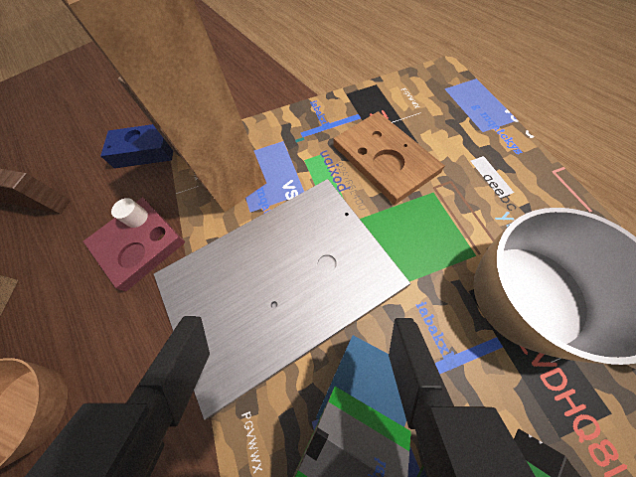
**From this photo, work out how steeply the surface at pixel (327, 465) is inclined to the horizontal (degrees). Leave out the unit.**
45

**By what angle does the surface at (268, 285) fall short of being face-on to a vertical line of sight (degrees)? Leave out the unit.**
0

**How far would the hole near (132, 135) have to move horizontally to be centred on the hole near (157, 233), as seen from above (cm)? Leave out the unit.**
15

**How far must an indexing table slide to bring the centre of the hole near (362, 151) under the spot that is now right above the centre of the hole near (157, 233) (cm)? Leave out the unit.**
24

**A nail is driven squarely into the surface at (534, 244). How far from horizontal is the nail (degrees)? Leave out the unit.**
14

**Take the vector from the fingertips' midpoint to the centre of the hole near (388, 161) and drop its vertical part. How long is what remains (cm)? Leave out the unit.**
21

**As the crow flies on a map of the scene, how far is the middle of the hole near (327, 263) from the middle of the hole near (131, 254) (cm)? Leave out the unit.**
20

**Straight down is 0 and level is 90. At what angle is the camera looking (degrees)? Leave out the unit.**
25

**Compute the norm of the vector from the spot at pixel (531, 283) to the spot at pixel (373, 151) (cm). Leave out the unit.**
20

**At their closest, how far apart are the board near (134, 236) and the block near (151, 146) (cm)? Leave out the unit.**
6

